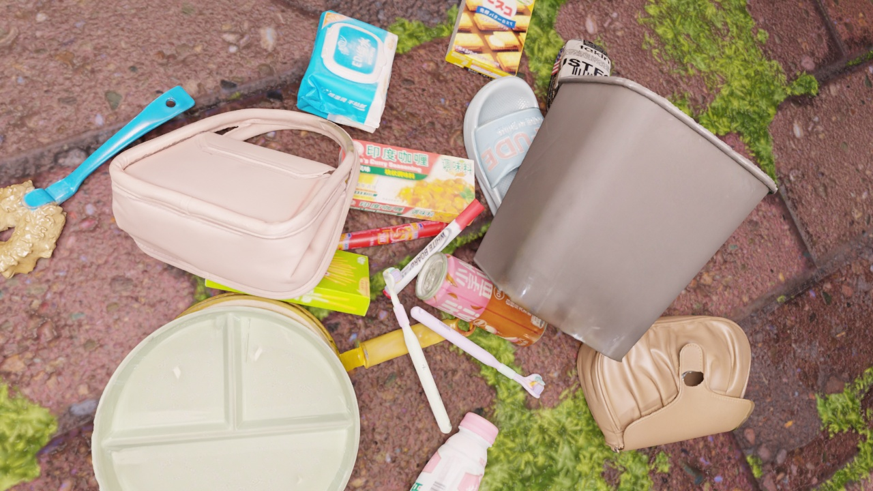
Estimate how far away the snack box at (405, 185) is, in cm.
70.6
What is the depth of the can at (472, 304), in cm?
68.6
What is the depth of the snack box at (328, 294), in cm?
63.4
